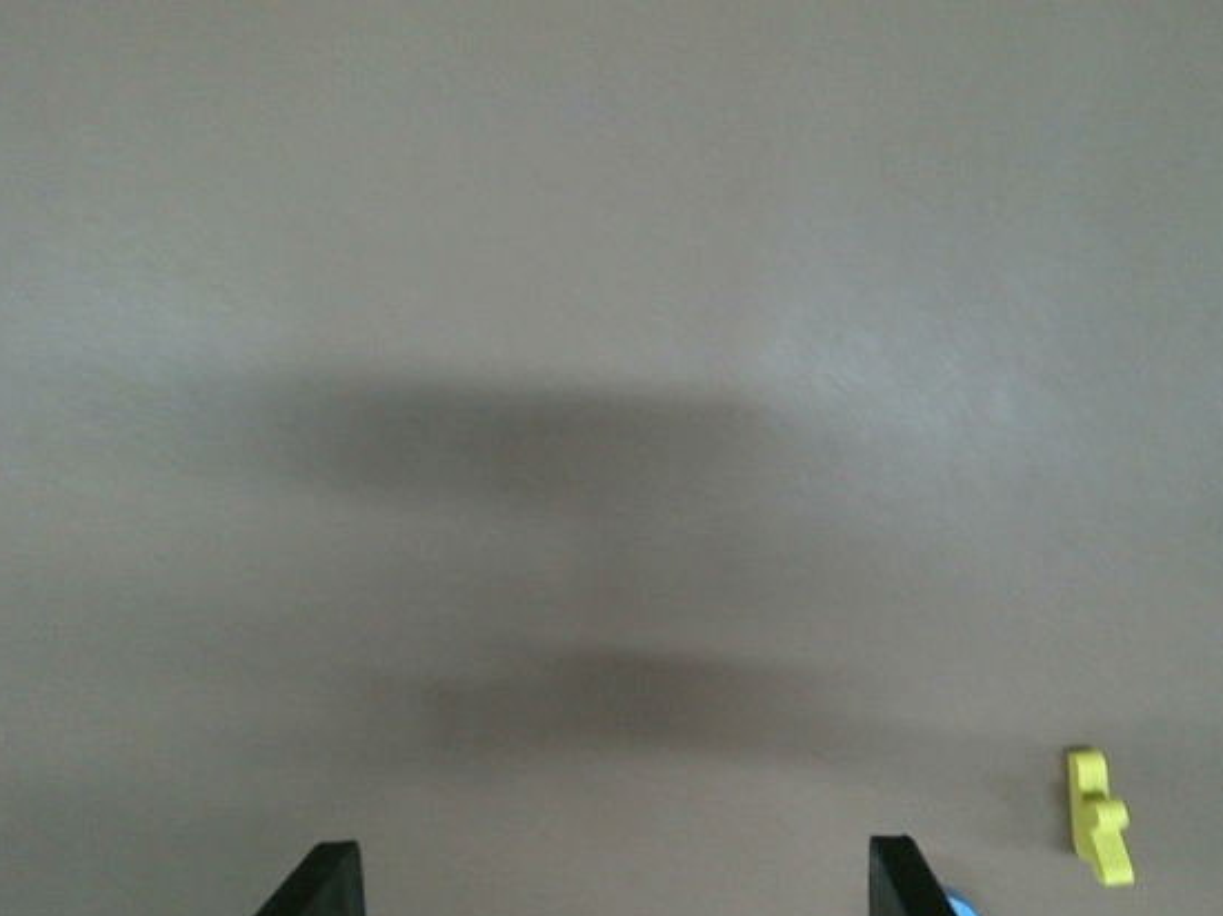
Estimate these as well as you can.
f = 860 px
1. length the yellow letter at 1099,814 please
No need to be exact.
~4 cm
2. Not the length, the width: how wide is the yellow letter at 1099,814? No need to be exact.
~2 cm
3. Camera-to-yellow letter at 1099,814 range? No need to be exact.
~25 cm
